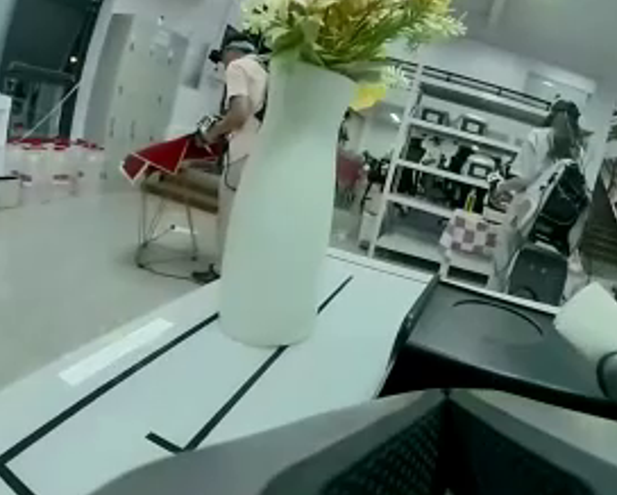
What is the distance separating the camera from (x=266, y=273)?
29.4cm

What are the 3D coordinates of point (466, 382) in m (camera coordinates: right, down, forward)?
(0.095, 0.090, 0.197)

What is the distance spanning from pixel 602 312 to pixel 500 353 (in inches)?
3.94

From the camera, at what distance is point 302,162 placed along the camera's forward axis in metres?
0.276

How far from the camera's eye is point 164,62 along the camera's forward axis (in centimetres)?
383.8

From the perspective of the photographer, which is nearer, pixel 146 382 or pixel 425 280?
pixel 146 382

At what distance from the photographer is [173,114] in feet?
14.344

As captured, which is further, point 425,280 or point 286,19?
point 425,280

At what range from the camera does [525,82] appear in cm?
380.7

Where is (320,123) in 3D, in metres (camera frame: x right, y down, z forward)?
(0.006, -0.098, 0.272)

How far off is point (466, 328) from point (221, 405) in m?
0.184

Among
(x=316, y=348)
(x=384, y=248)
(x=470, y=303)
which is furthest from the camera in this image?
(x=384, y=248)

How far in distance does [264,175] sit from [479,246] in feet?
6.250

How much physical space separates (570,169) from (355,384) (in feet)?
4.597

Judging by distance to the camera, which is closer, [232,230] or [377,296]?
[232,230]

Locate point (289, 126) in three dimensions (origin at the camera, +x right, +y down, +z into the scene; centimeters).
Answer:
(-1.8, -9.4, 27.0)

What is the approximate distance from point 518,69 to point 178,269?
4.786 meters

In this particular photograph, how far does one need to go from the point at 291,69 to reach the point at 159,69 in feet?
14.414

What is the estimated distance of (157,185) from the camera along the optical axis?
4.089 meters

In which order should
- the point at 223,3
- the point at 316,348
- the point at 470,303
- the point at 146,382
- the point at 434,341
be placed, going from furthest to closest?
the point at 223,3 → the point at 316,348 → the point at 470,303 → the point at 146,382 → the point at 434,341

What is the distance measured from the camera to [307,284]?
0.306 metres

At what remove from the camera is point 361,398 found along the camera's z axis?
26.0cm

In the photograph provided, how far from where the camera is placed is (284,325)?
308 mm
